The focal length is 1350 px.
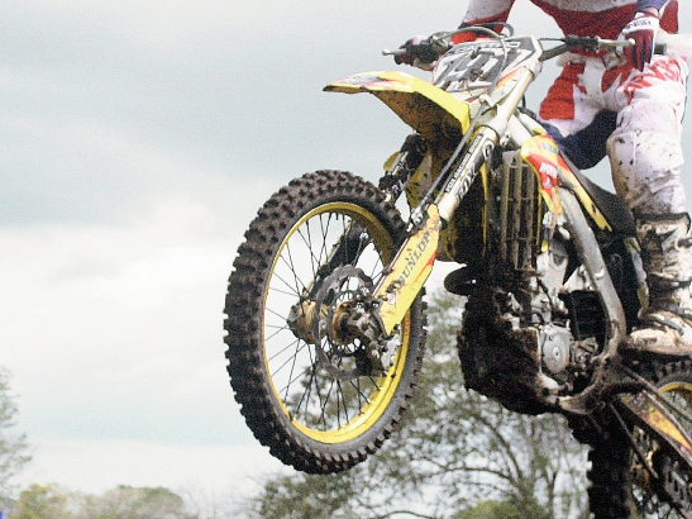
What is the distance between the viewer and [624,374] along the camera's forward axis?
765 cm

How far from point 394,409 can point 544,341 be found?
36.2 inches

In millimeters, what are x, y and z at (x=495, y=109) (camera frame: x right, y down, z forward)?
(768, -771, 6929)

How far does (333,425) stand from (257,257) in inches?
42.2

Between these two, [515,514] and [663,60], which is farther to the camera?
[515,514]

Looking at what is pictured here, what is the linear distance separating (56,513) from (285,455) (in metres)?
60.6

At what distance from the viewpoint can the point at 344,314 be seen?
19.9 feet

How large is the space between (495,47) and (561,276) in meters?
1.32

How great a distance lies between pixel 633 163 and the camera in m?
7.75

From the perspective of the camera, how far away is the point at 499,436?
35805mm

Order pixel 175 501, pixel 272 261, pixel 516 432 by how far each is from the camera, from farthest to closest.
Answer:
pixel 175 501 > pixel 516 432 > pixel 272 261

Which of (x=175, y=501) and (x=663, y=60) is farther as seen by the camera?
(x=175, y=501)

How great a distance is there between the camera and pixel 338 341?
241 inches

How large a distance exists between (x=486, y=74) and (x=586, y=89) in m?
1.27

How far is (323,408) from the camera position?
6.39 meters

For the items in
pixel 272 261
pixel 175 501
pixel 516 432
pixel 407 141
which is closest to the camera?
pixel 272 261

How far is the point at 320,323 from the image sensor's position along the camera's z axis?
6.06 metres

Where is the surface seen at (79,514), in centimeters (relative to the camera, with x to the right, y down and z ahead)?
(-1298, 1239, 6628)

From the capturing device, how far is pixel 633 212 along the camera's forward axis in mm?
7890

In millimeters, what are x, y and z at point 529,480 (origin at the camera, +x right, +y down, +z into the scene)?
(5056, 6073, 37401)

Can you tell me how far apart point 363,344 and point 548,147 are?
181cm

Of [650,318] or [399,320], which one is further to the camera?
[650,318]

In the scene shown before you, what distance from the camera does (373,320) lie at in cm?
606
